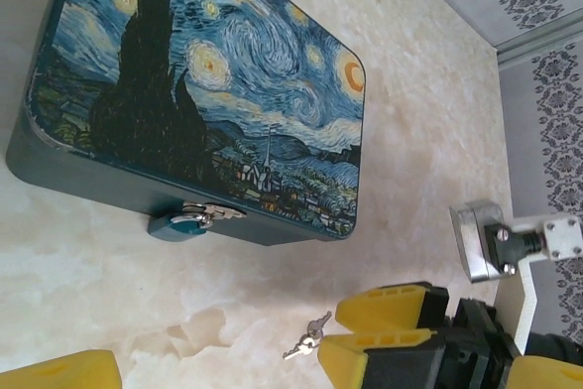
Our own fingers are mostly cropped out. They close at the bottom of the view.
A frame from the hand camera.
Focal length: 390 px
The horizontal and vertical correction to target the dark-blue swirly-painted box @ [198, 98] is 5 centimeters left and 5 centimeters up.
Between the slim metal key @ [307, 338] and the tiny teal-blue padlock @ [183, 222], the end-of-arm tool is nearest to the tiny teal-blue padlock.
